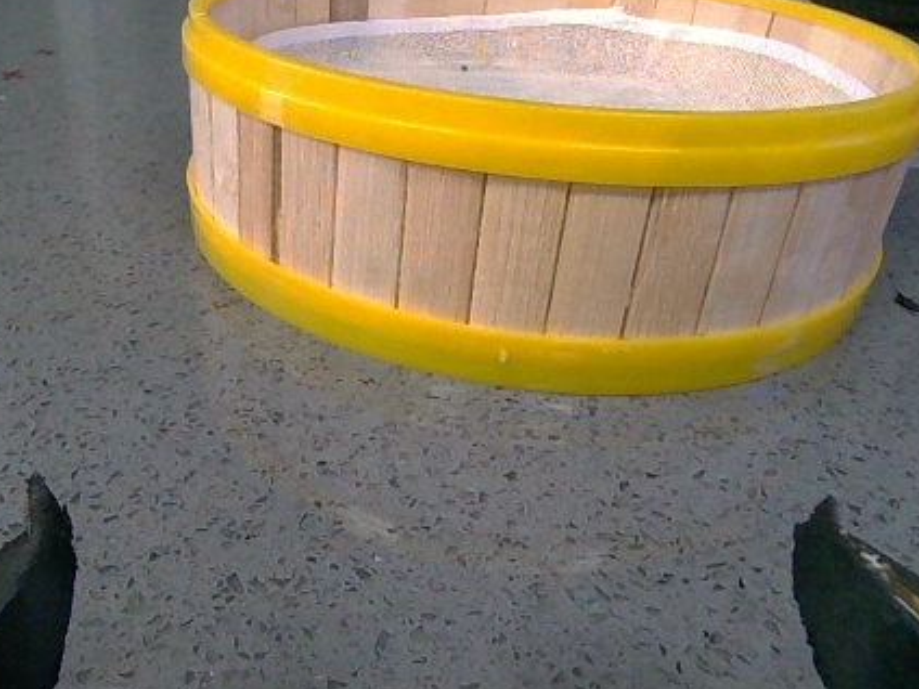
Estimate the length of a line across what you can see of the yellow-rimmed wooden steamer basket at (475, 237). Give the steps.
Real size ≈ 18.4 cm
Edges: (193, 140), (889, 210)
Size in pixels = sqrt((889 - 193)^2 + (210 - 140)^2) = 700 px
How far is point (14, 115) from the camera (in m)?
0.379
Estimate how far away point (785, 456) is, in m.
0.194
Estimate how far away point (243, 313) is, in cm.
23.8
